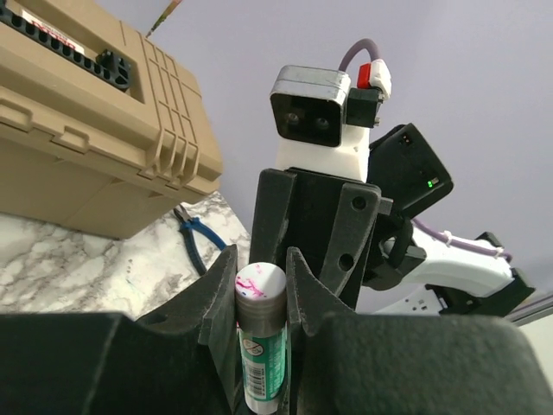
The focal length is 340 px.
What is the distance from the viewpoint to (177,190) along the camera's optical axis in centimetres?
42.0

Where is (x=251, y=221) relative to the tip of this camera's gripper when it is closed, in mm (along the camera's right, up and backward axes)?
(-65, -8, -742)

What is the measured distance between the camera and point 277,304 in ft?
0.40

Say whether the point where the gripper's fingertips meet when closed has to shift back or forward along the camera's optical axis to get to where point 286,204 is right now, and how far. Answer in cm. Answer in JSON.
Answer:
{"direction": "forward", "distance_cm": 4.8}

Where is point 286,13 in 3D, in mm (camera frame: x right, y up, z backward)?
(16, 439, -745)

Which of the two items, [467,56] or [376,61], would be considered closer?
[376,61]

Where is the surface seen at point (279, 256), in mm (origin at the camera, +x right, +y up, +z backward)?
(0, -26, -200)

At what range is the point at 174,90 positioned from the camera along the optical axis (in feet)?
1.48

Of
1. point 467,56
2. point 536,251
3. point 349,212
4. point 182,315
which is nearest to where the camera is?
point 182,315

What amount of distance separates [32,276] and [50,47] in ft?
0.85

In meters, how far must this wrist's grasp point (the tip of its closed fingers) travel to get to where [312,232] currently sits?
0.07

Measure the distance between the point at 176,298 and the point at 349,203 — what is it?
0.12 m

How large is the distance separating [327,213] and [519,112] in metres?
0.66

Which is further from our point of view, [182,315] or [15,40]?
[15,40]

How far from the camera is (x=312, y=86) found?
7.23 inches

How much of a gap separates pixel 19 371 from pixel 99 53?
44.5 cm

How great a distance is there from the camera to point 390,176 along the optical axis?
0.856 ft

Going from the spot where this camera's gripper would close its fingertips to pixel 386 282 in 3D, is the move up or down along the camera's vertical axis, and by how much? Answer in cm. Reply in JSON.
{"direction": "down", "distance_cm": 4.9}

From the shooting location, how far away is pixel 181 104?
17.59 inches

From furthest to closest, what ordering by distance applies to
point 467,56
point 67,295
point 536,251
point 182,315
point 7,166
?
point 536,251 > point 467,56 > point 67,295 > point 7,166 > point 182,315

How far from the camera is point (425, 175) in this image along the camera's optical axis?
0.835 feet

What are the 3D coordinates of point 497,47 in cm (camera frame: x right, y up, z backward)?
(41.6, 31.4, -63.9)

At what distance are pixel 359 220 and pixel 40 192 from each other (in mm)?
371

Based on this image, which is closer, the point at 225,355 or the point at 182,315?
the point at 182,315

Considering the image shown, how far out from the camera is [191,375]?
2.65 inches

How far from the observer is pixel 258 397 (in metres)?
0.15

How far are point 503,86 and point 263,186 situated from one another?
67.5 centimetres
